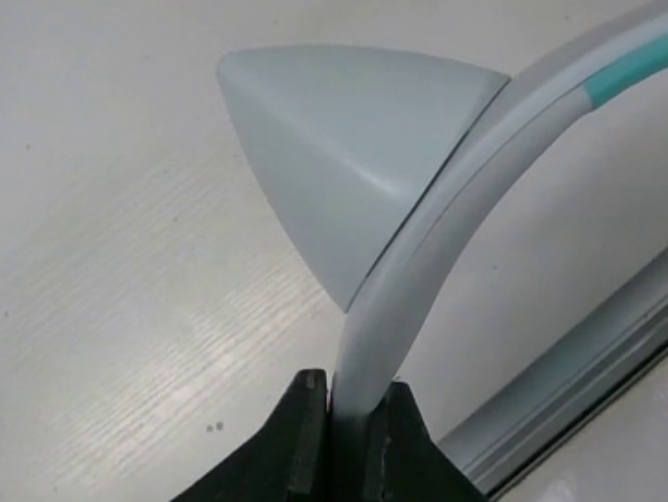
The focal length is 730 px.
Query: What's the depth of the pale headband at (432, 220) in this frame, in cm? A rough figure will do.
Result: 11 centimetres from the camera.
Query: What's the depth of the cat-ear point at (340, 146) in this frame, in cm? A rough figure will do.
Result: 12 centimetres from the camera.
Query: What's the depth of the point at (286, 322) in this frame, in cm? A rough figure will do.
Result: 39 centimetres from the camera.
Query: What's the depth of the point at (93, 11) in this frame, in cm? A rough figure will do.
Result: 41 centimetres from the camera.
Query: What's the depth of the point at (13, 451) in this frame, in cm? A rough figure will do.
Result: 39 centimetres from the camera.
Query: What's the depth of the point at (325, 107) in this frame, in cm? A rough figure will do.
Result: 12 centimetres from the camera.
